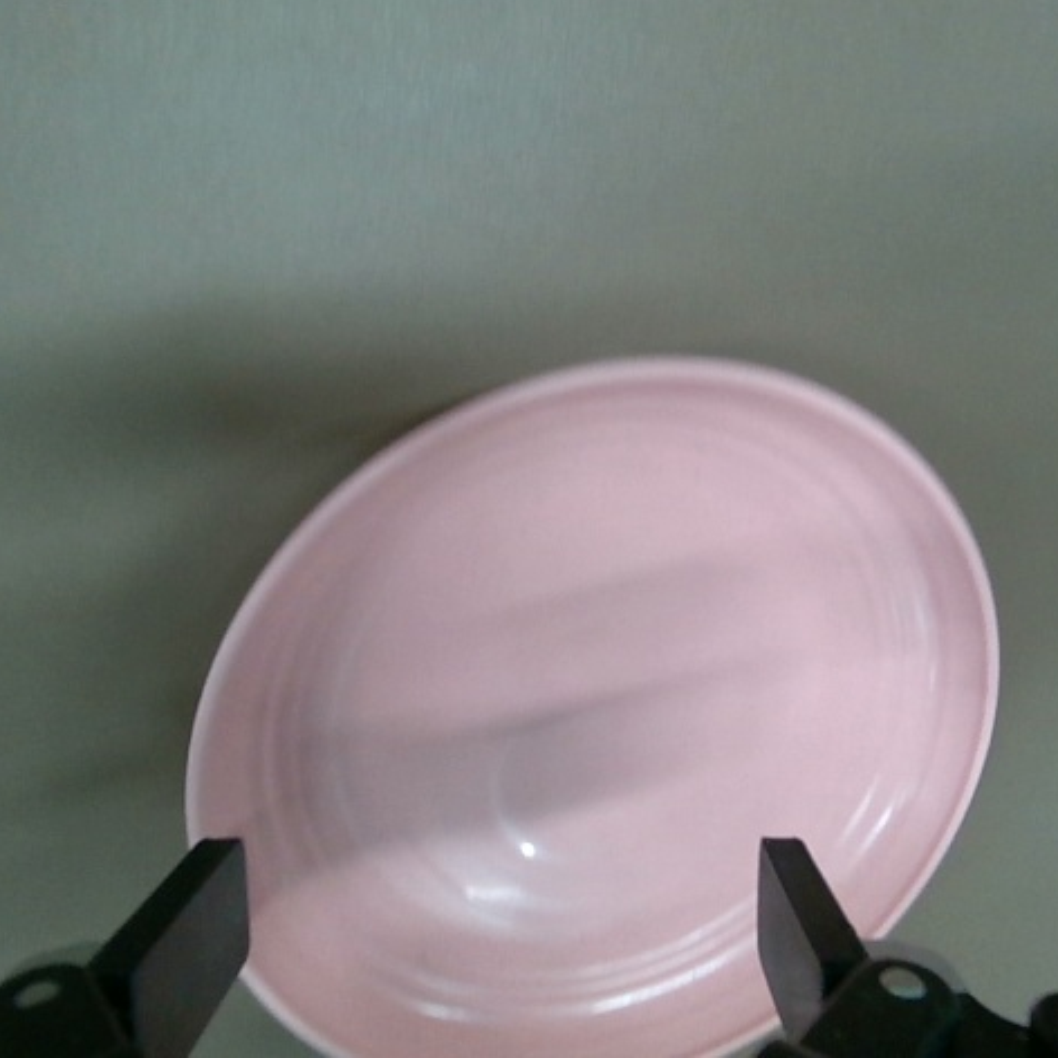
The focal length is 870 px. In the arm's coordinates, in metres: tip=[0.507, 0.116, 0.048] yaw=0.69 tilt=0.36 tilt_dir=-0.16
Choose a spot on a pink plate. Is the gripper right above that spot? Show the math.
Pink plate: at (648, 615)
Going straight down, the gripper lands at: (464, 715)
Gap right in the image ~ 0.047 m
Gap up in the image ~ 0.019 m
Image right, in the arm's axes = (cos(yaw), sin(yaw)) = (cos(0.69), sin(0.69)) = (0.771, 0.637)
Image up, in the arm's axes = (-sin(yaw), cos(yaw)) = (-0.637, 0.771)
Move = gap right * image right + gap up * image up = 0.047 * (0.771, 0.637) + 0.019 * (-0.637, 0.771) = (0.024, 0.045) m
Goal = tip + move = (0.507, 0.116) + (0.024, 0.045) = (0.531, 0.161) m
Distance to move = sqrt(0.024**2 + 0.045**2) = 0.051 m
Lined up (within 0.02 m)? 0.051 >= 0.02, so no
